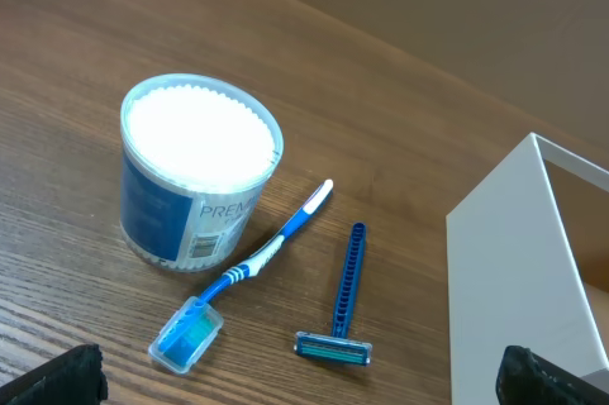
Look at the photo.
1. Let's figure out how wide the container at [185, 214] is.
7.2 centimetres
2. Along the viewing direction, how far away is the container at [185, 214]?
19.9 centimetres
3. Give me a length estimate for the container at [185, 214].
10.8 centimetres
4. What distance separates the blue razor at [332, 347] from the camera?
23.7 centimetres
